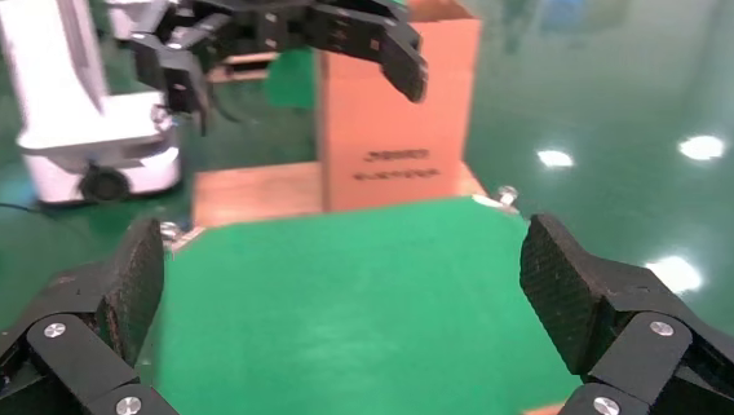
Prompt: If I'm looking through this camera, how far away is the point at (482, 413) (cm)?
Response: The depth is 66.4 centimeters.

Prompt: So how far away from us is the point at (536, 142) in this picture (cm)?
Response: 244.5 centimeters or so.

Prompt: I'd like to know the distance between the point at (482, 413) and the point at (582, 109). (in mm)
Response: ~2295 millimeters

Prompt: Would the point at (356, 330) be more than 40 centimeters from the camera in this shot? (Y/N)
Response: Y

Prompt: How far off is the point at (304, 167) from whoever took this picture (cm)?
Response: 230.7 centimeters.

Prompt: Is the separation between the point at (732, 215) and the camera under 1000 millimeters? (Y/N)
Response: N

